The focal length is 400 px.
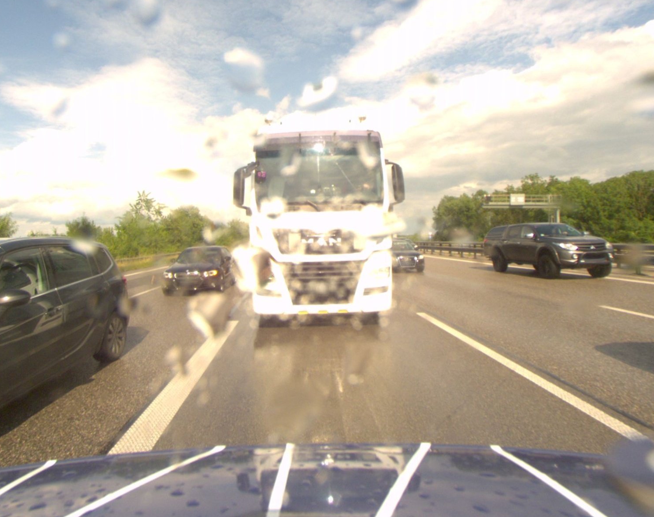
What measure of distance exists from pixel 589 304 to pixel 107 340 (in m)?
9.59

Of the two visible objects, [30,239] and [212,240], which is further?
[212,240]

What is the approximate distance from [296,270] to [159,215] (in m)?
50.4

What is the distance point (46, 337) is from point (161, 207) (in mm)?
51784

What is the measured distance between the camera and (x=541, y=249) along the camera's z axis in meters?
13.6

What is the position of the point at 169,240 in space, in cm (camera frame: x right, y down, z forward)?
(-2077, -234, 5046)

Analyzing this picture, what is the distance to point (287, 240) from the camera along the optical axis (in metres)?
6.46

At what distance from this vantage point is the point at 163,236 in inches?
1642

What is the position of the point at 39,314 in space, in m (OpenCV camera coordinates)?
(-2.77, 0.53, 3.61)

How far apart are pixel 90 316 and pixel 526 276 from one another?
47.7 ft

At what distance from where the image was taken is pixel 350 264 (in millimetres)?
6735

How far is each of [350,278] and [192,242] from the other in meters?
55.9

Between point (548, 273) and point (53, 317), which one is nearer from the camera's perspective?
point (53, 317)

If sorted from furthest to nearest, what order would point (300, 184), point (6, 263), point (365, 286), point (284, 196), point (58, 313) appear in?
point (300, 184), point (284, 196), point (365, 286), point (58, 313), point (6, 263)

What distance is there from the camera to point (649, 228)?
81411 millimetres

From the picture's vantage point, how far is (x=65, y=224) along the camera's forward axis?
1087 inches

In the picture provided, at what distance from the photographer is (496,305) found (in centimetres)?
951

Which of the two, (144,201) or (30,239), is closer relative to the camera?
(30,239)

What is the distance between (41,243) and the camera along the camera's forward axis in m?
20.9

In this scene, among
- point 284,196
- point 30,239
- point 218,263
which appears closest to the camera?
point 284,196

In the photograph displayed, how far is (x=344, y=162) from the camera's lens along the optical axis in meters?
7.00

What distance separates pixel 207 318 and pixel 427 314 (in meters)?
4.69

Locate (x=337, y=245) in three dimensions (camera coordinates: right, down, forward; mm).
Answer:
(140, -223, 6638)
